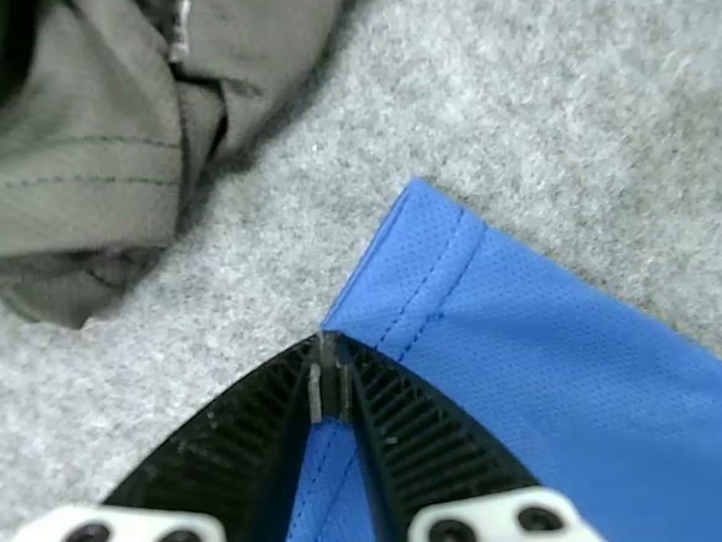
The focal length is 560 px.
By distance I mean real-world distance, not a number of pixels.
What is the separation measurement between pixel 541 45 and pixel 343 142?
0.150ft

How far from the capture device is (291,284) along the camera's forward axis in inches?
4.81

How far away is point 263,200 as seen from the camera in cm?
11.9

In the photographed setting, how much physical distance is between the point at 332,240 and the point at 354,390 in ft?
0.107

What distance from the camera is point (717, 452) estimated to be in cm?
12.8

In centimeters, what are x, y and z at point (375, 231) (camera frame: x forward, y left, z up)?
(12.1, -0.3, 0.9)

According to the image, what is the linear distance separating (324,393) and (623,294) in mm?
71

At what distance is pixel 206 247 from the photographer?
0.392 ft

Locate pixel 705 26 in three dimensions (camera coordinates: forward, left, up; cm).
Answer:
(11.5, -7.2, 5.1)

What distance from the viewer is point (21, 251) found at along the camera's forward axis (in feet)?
0.266

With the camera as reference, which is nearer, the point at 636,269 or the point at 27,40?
the point at 27,40

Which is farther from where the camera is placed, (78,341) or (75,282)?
(78,341)

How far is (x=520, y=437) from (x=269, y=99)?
0.091m

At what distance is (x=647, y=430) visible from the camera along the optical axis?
4.99 inches

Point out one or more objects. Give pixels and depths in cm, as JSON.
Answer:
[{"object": "blue shirt", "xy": [569, 374], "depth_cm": 12.4}, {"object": "olive shirt", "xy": [93, 130], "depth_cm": 8.6}]

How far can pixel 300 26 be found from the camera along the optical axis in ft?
0.323

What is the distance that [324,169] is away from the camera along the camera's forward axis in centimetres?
11.8
